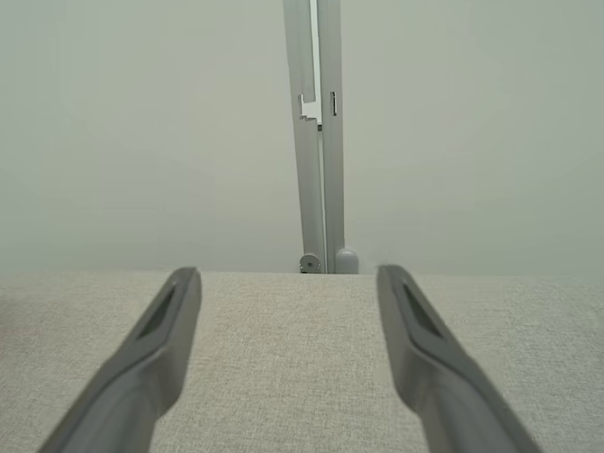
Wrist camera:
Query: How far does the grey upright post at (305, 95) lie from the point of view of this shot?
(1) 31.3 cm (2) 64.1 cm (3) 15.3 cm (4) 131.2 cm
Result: (2) 64.1 cm
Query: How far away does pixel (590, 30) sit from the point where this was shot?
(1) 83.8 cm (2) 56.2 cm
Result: (2) 56.2 cm
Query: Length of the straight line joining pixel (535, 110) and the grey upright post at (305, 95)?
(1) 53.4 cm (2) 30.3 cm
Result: (2) 30.3 cm
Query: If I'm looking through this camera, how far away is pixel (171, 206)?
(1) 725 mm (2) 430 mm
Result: (1) 725 mm
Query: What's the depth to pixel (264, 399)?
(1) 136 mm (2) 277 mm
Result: (2) 277 mm
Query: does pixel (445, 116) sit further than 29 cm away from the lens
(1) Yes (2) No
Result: (1) Yes
